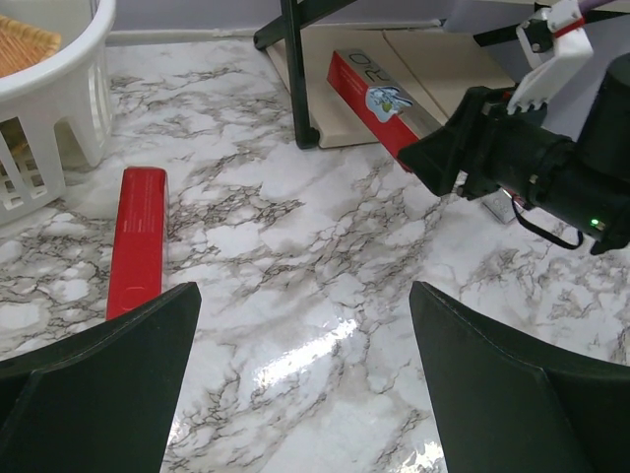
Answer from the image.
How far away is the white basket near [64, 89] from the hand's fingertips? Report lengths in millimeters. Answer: About 281 millimeters
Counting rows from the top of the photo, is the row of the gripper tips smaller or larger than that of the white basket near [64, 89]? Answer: Larger
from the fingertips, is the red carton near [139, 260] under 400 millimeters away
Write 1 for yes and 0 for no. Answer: 1
